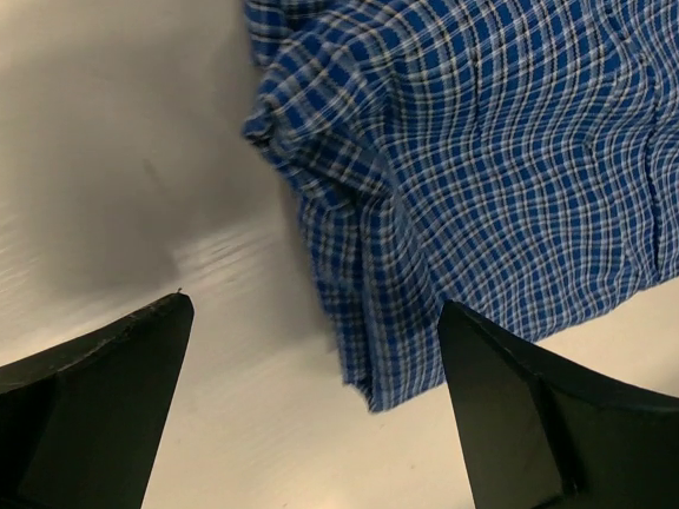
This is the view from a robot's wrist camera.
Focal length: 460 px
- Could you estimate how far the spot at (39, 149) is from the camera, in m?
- The spot at (39, 149) sits about 0.126 m away.
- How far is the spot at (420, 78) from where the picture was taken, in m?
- Close to 0.133 m.
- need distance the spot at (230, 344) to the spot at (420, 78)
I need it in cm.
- I get 11.8 cm.
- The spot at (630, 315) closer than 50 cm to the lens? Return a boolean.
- True
